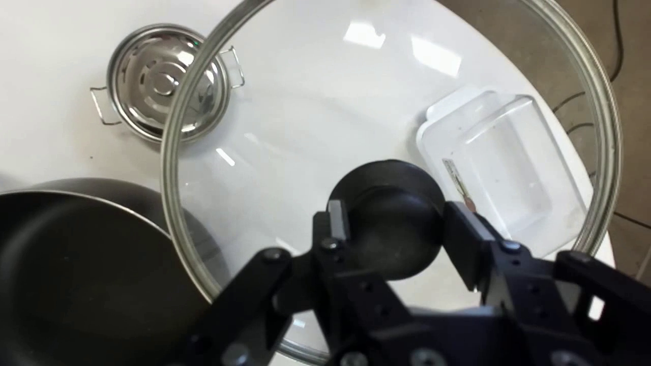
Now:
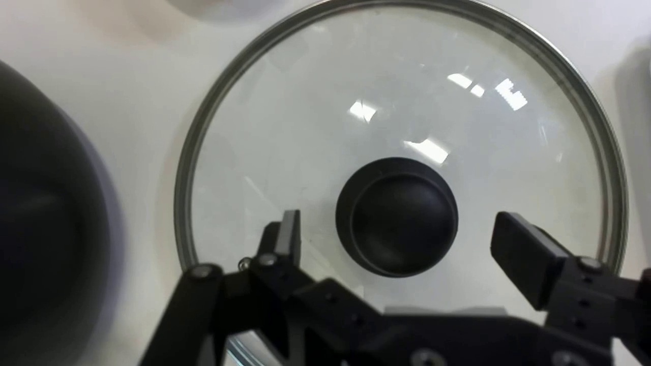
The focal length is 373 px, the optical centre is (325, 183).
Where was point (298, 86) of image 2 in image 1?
[255, 184]
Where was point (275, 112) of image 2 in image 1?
[246, 202]
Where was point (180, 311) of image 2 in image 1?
on the gripper
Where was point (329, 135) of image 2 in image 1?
[282, 207]
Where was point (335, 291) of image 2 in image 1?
on the gripper
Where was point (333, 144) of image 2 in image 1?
[285, 211]
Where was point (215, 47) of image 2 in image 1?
[198, 174]
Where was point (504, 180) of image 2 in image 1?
hidden
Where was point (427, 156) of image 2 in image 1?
hidden
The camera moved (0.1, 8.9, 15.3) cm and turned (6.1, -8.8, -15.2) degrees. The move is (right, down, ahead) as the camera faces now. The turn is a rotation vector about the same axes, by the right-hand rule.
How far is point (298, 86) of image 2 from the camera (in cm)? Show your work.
Same point in image 1: (255, 184)
Lens distortion: small
Without the rotation = (255, 184) rotated by (-6.1, 8.8, 15.2) degrees = (309, 212)
Parallax in y = 212 - 86 = 126 px
Pixels from centre = 212 - 183 = 29 px
Depth = (focal length * move down - pixels from centre * move ahead) / parallax = (373 * 8.9 - 29 * 15.3) / 126 = (3319.7 - 443.7) / 126 = 2876 / 126 = 22.8 cm
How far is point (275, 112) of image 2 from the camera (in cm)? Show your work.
Same point in image 1: (246, 202)
Lens distortion: small
Without the rotation = (246, 202) rotated by (-6.1, 8.8, 15.2) degrees = (296, 227)
Parallax in y = 227 - 112 = 115 px
Pixels from centre = 227 - 183 = 44 px
Depth = (focal length * move down - pixels from centre * move ahead) / parallax = (373 * 8.9 - 44 * 15.3) / 115 = (3319.7 - 673.2) / 115 = 2646.5 / 115 = 23.0 cm
